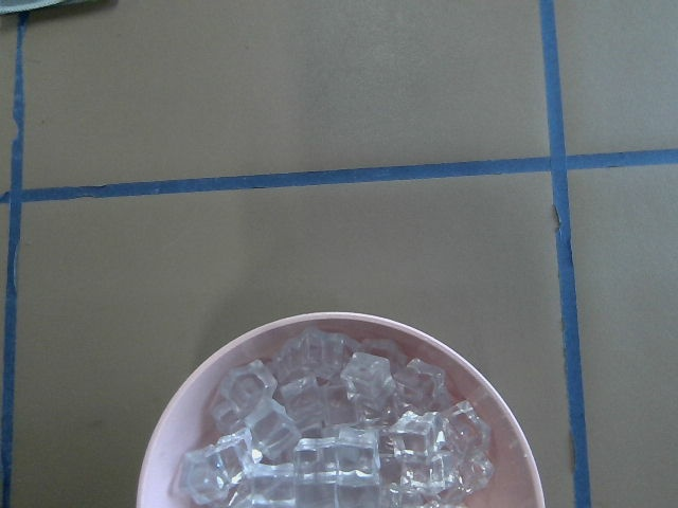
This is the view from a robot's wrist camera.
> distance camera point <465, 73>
0.354 m
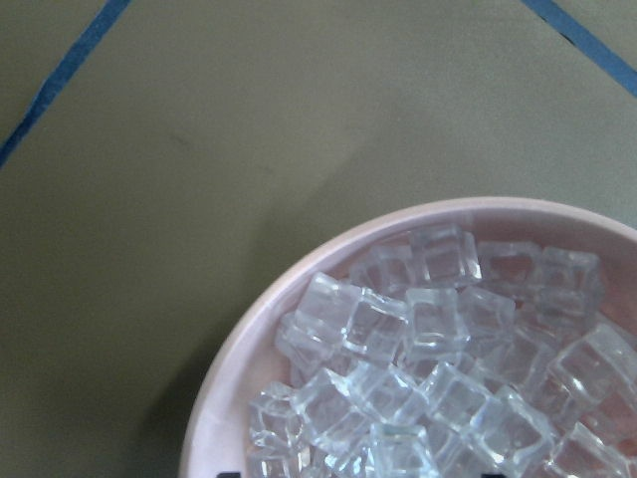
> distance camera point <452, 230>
0.177 m
